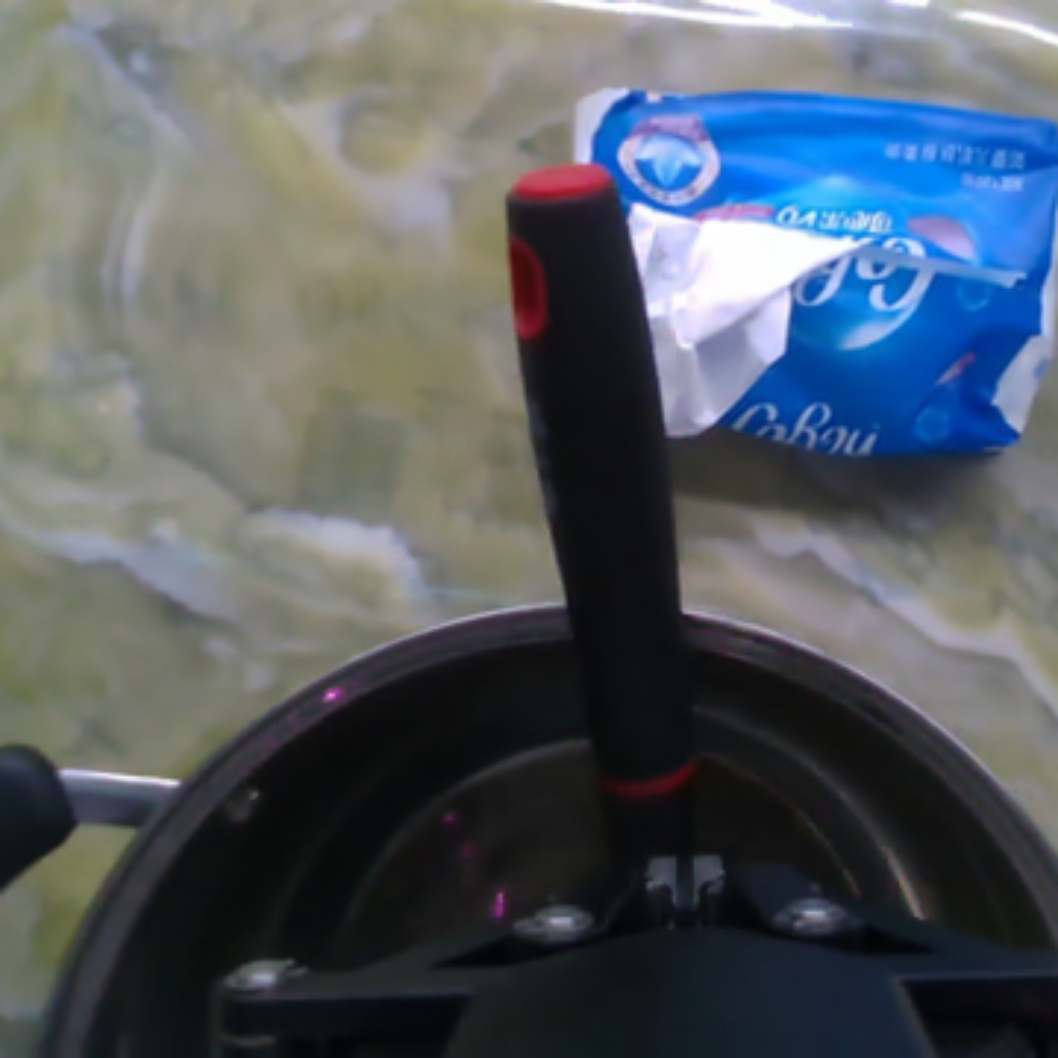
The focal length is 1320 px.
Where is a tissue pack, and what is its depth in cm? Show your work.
Position in the image: (897, 192)
Edges: (801, 446), (823, 94)
Span in the image = √((823 - 801)² + (446 - 94)²) = 353 px
Real span ≈ 10.6 cm
Depth = focal length × real span / span in the image = 1320 × 10.6 / 353 = 39.6 cm
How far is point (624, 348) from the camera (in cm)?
23.9
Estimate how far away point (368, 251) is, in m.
0.42
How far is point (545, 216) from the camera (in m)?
0.23
